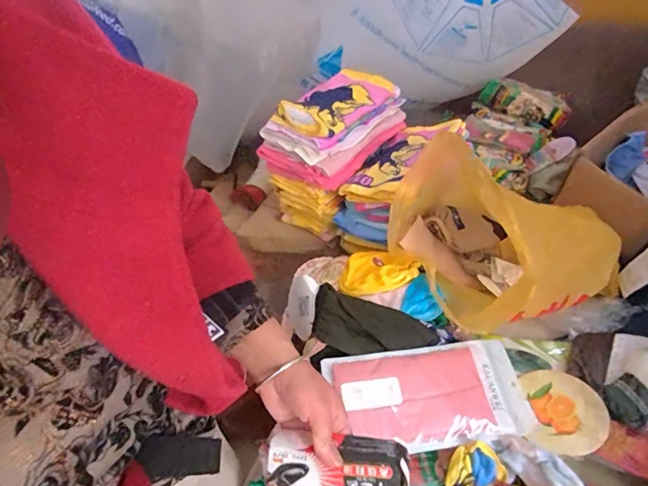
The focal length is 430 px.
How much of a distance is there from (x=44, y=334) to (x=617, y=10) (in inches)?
59.91

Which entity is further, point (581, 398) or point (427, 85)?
point (427, 85)

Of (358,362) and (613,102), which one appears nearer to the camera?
(358,362)

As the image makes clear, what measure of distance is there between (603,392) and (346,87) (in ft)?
2.546

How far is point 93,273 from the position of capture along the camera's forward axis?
0.730 feet

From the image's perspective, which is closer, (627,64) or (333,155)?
(333,155)

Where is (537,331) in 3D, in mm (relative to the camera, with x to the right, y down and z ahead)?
(401, 167, 816)

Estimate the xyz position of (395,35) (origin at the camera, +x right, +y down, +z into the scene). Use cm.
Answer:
(18.2, -52.8, 110.5)

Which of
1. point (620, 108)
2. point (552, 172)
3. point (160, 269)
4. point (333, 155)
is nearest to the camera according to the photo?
point (160, 269)

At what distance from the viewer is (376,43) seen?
112.2 centimetres

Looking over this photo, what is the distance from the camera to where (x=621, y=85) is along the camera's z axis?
115.3cm

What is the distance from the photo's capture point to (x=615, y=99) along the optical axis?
1.177 m

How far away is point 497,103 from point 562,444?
87.9 cm

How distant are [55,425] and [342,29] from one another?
1121mm

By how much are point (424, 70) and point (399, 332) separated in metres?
0.761

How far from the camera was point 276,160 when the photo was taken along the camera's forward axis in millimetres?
917

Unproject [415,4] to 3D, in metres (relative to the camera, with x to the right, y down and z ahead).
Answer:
(0.225, -0.587, 1.068)

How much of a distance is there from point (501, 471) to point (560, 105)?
36.80 inches

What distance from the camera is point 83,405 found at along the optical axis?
0.848ft

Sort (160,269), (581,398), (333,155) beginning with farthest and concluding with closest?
(333,155), (581,398), (160,269)

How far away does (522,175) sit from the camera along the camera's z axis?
1.020m

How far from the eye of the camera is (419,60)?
1131 millimetres

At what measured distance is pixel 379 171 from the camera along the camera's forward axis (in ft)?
2.994
